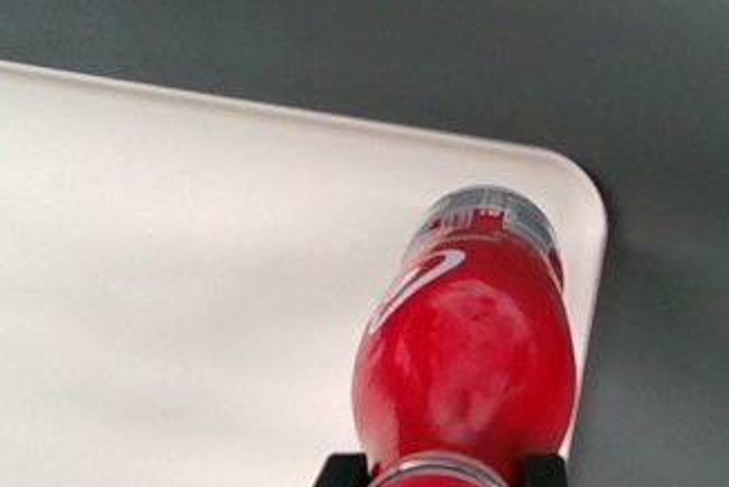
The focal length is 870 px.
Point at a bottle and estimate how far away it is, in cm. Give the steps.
Pixel: (463, 384)
Endpoints: (358, 431), (564, 437)
Span in pixels = sqrt((564 - 358)^2 + (437 - 431)^2) = 206 px
Real span: about 4.1 cm
Depth = focal length * real span / span in pixels = 870 * 4.1 / 206 = 17.3 cm
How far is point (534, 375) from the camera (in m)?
0.17
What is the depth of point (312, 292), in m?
0.42
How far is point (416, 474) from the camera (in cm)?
13.3
